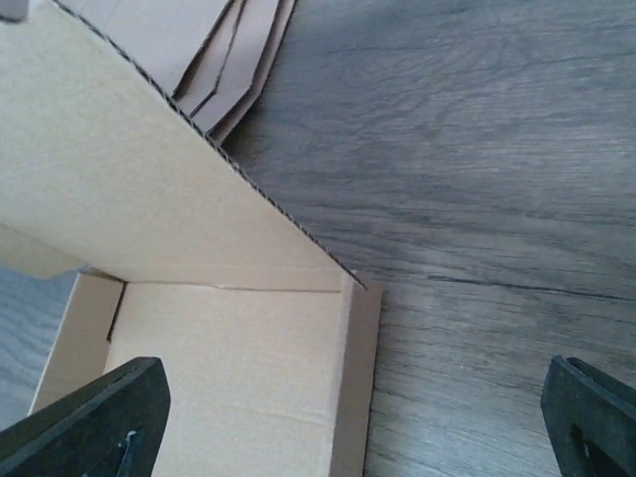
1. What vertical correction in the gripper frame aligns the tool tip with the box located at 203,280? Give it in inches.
2.4 in down
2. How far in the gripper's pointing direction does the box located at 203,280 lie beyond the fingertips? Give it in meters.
Around 0.140 m
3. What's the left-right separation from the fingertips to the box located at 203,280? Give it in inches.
3.5 in left
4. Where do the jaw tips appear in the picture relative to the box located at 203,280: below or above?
Below
